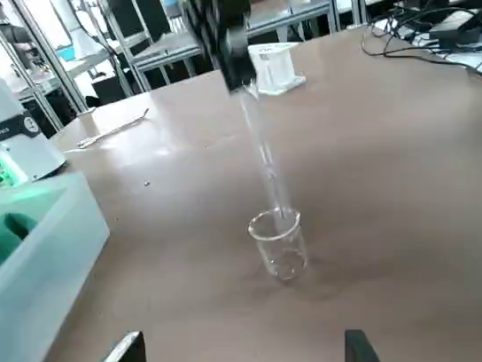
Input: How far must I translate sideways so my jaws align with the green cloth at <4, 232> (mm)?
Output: Left 329 mm.
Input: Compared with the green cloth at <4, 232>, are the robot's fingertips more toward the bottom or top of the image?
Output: Bottom.
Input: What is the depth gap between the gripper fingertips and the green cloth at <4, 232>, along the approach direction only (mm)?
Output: 281 mm.
